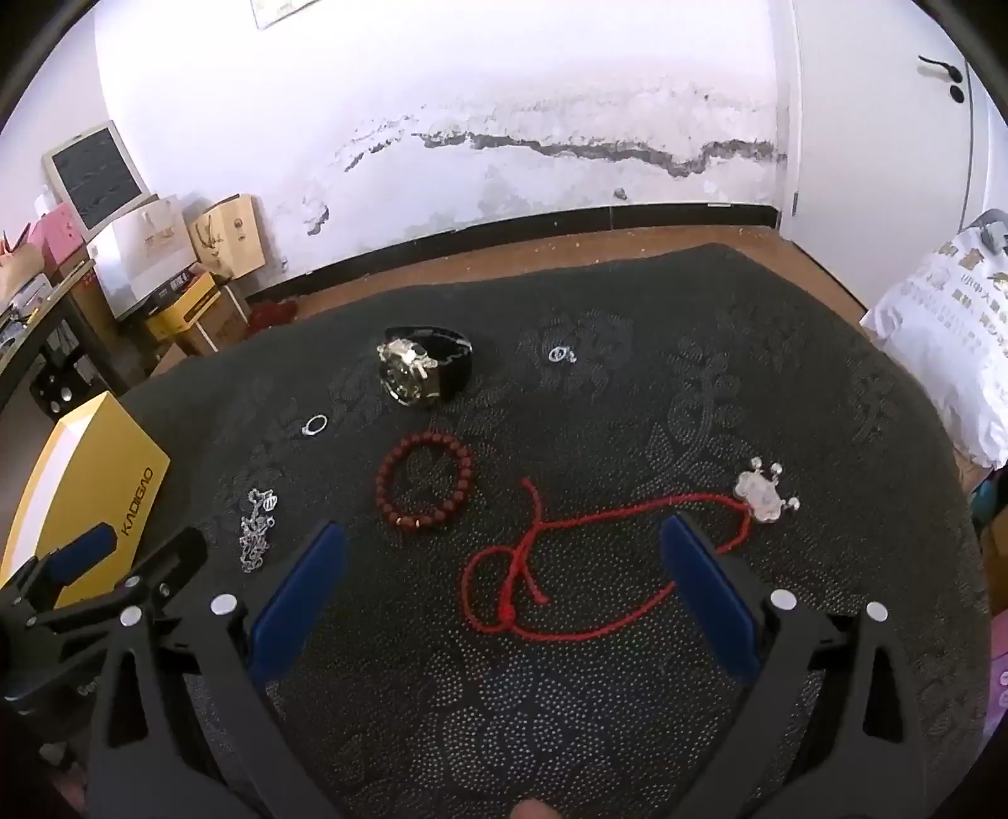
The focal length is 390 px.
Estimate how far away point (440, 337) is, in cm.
27.6
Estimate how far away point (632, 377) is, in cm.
25.0
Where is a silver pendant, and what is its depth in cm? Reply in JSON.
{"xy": [754, 487], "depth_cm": 17.4}
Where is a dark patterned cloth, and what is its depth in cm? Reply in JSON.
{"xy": [705, 365], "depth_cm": 24.6}
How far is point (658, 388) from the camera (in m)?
0.24
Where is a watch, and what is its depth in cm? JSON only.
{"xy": [425, 365], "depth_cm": 23.8}
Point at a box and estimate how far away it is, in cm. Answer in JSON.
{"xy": [225, 234], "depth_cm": 112.2}
